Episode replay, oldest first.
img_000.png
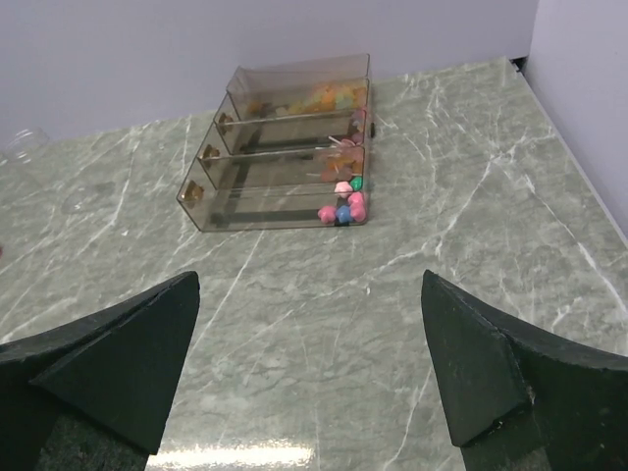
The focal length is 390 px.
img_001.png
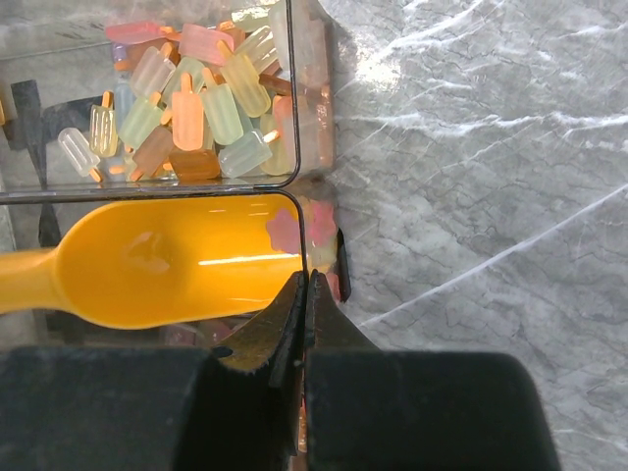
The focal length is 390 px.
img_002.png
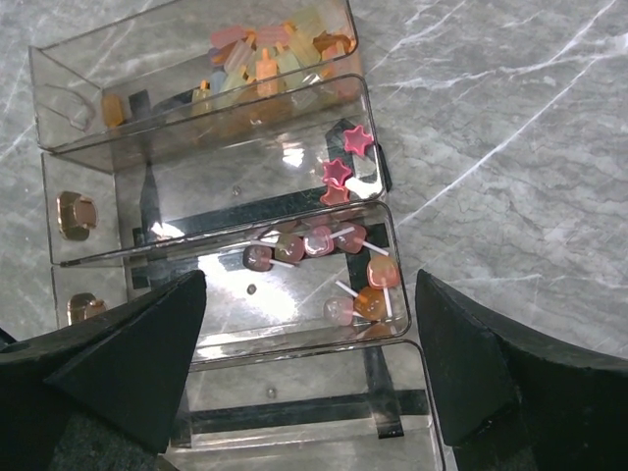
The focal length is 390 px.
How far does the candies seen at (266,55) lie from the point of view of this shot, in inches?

It's about 11.4 inches away.

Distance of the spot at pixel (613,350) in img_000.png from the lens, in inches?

That's 12.8 inches.

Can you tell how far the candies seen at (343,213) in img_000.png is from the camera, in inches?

Approximately 18.5 inches.

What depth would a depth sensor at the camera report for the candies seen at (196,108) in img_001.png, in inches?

Approximately 7.1 inches.

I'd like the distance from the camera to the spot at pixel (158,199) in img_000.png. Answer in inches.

Somewhere near 23.0 inches.

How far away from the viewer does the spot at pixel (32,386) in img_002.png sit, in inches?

Maybe 2.4 inches.

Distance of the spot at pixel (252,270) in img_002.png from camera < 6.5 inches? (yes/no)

no

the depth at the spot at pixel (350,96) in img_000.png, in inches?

Its depth is about 24.6 inches.

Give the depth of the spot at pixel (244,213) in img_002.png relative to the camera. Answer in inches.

Approximately 11.9 inches.

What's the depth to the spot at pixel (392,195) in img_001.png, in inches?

Looks like 7.3 inches.

